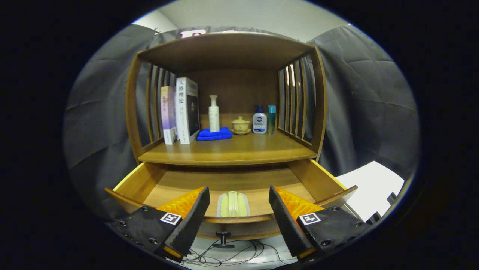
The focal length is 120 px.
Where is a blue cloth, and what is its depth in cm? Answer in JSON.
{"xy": [223, 134], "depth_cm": 45.6}
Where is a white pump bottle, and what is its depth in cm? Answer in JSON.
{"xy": [213, 109], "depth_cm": 47.5}
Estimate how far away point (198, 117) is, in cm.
52.1
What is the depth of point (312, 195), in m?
0.27
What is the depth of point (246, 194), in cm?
30.7
